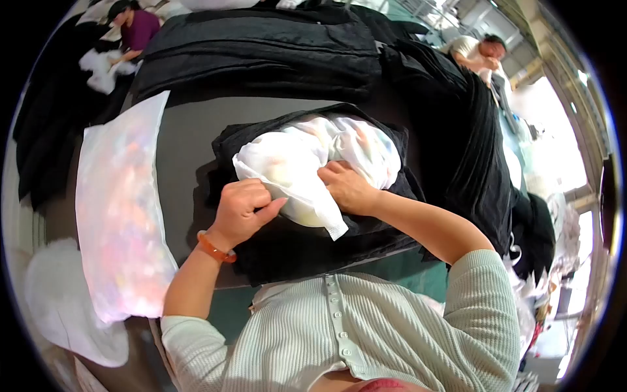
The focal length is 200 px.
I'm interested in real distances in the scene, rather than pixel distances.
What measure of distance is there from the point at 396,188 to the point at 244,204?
358 millimetres

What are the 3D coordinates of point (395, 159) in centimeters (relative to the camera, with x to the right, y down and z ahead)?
(19.0, -10.1, 41.3)

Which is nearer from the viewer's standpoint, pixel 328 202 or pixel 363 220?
pixel 328 202

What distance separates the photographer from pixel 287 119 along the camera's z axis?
14.06 inches

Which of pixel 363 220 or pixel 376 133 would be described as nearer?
pixel 376 133

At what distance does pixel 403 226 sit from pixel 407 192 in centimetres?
18.5

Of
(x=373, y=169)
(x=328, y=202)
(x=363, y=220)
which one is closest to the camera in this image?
(x=328, y=202)

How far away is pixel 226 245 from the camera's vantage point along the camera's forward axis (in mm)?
254

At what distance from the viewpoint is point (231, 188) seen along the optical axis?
23.7cm

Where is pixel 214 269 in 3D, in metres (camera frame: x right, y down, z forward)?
(-0.144, 0.097, 0.264)

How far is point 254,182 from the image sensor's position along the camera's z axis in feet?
0.87

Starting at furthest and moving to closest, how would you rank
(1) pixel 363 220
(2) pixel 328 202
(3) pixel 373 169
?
(1) pixel 363 220 → (3) pixel 373 169 → (2) pixel 328 202

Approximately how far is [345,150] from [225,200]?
9.89 inches

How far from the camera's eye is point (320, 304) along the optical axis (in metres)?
0.29

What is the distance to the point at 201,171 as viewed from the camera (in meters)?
0.47

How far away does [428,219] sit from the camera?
0.933ft

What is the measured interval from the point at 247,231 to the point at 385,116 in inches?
29.79

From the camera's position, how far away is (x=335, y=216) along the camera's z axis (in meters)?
0.26

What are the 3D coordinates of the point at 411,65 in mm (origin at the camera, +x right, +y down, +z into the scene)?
(361, -499, 522)

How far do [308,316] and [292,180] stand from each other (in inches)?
7.84

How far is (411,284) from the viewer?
1527 mm

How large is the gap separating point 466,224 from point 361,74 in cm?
62.2
